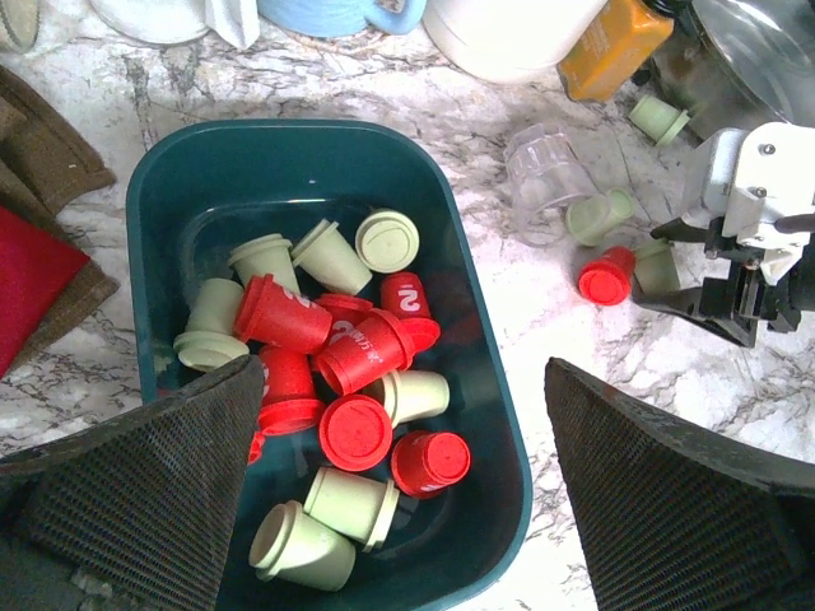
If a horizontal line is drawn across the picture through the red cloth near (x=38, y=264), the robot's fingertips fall below it.
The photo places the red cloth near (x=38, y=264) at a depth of 0.24 metres.
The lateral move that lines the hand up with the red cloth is 0.17 metres left.
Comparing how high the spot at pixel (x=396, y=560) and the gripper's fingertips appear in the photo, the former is lower.
